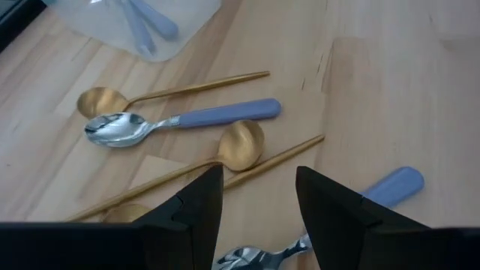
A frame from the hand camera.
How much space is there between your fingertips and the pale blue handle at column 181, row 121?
Roughly 12.0 centimeters.

